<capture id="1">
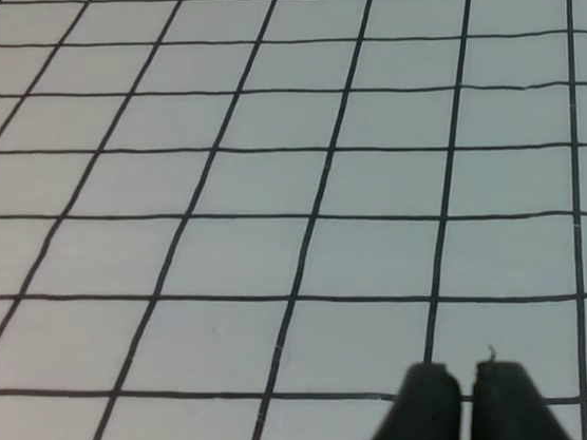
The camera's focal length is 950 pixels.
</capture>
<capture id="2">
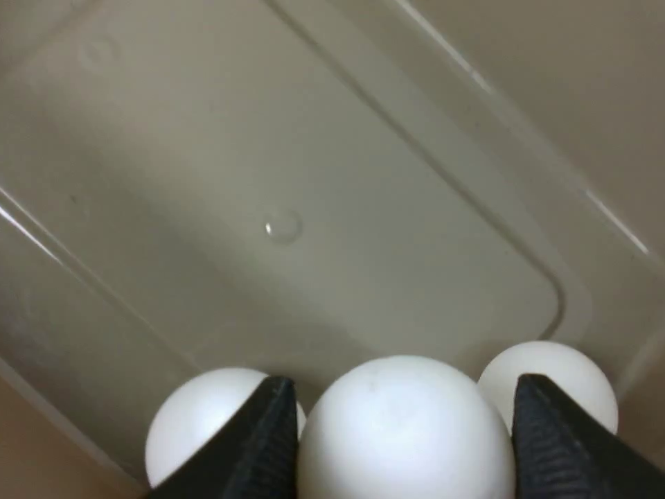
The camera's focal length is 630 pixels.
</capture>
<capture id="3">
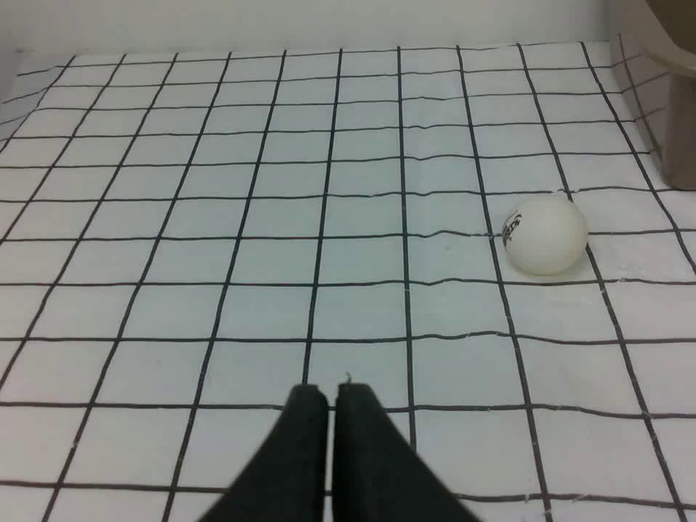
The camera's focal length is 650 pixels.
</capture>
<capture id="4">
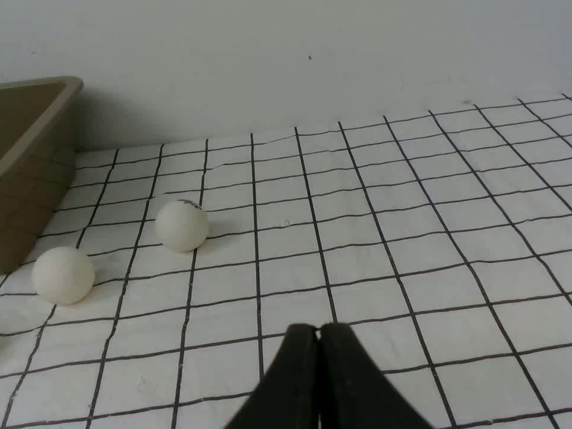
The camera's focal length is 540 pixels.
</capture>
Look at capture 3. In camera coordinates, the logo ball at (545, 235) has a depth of thirty-two centimetres.
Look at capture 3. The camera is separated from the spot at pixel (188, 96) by forty-nine centimetres.
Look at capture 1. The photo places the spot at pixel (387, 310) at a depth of thirty-one centimetres.
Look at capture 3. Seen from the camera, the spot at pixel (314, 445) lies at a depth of nine centimetres.
